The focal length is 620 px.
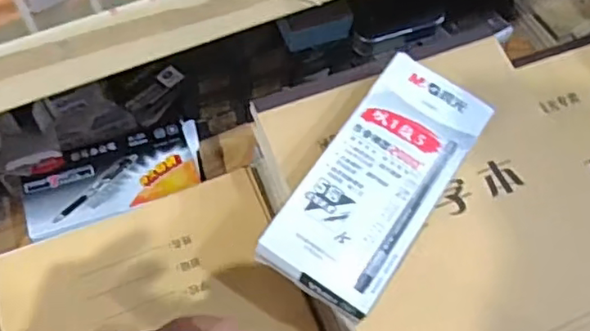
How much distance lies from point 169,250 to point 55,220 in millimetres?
178

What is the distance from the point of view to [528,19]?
2.250 ft

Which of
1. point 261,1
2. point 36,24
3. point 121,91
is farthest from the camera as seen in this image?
point 121,91

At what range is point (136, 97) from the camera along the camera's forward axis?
525 millimetres

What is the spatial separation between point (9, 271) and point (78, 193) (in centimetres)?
16.7

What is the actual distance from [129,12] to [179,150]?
287 millimetres

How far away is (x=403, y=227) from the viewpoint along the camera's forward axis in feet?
1.082

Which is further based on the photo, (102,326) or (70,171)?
(70,171)

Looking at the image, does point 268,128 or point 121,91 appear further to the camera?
point 121,91

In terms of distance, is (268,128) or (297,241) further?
(268,128)

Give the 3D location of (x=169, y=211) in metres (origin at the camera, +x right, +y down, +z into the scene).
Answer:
(-0.083, 0.030, 0.406)

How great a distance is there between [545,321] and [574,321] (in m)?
0.016

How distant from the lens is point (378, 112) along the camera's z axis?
359 mm

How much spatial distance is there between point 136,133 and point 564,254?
0.381 meters

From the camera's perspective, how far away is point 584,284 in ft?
1.167

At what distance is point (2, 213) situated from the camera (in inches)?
22.72

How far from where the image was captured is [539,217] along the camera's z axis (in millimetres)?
375

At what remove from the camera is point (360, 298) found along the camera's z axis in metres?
0.311

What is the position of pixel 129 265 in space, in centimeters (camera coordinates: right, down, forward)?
(-10.5, 6.3, 38.8)

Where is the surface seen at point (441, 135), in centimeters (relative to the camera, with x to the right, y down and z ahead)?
(8.4, -1.7, 35.5)

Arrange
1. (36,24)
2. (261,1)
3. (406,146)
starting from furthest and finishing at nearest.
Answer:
1. (406,146)
2. (261,1)
3. (36,24)

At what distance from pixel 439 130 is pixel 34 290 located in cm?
26.2

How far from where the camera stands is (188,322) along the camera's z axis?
26.5 cm
